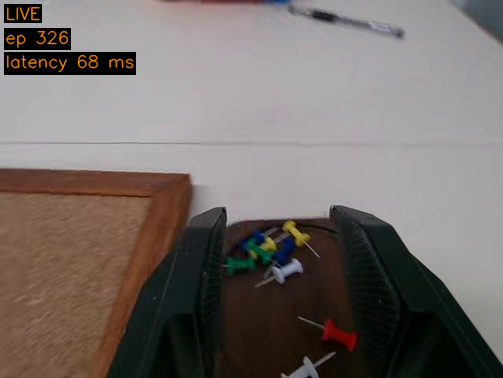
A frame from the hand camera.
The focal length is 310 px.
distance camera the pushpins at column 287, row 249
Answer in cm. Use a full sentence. From the viewpoint of this photo, the pushpins at column 287, row 249 are 15.7cm away.
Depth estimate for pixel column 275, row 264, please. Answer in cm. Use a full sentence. The picture puts pixel column 275, row 264 at a depth of 15.3cm.
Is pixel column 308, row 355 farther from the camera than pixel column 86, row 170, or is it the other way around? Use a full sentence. Between pixel column 308, row 355 and pixel column 86, row 170, the greater distance from the camera belongs to pixel column 86, row 170.
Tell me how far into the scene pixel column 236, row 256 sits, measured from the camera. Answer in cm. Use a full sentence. Pixel column 236, row 256 appears at a camera distance of 15.6cm.
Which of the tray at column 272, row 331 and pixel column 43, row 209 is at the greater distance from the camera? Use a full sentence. Measured from the camera, the farther of the tray at column 272, row 331 and pixel column 43, row 209 is pixel column 43, row 209.
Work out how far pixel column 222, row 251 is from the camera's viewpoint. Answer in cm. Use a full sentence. In camera coordinates, pixel column 222, row 251 has a depth of 9.0cm.
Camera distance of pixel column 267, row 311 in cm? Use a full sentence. Seen from the camera, pixel column 267, row 311 lies at a depth of 13.7cm.
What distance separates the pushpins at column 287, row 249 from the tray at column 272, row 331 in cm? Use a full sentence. The Euclidean distance from the pushpins at column 287, row 249 to the tray at column 272, row 331 measures 4.0cm.
